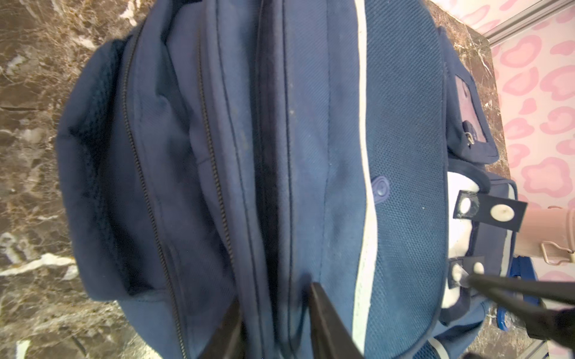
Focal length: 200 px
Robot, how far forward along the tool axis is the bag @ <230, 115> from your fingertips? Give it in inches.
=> It's 0.6 in.
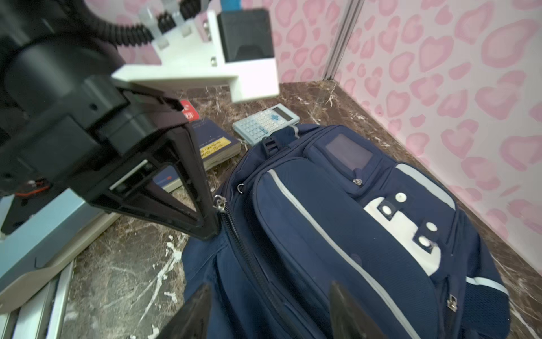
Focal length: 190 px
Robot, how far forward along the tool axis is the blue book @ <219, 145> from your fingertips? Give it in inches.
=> It's 12.0 in.
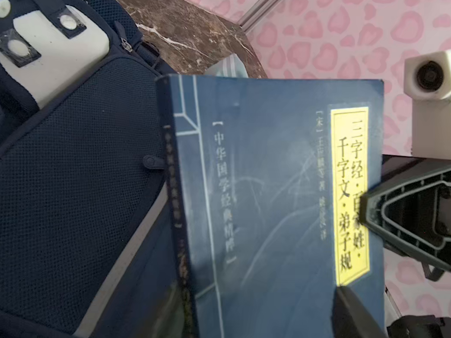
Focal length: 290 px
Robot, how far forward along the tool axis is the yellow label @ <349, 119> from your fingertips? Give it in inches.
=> It's 3.2 in.
